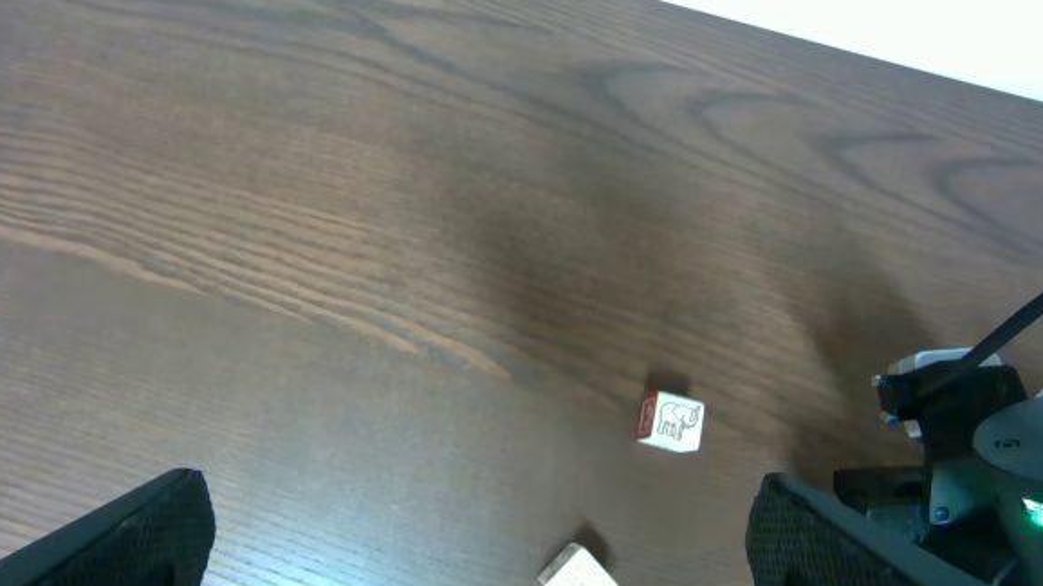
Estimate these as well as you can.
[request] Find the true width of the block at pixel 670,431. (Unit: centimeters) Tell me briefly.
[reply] About 3.5 cm, judging by the image.
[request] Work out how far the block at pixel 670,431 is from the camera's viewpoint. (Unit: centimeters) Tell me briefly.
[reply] Roughly 35.8 cm from the viewpoint.
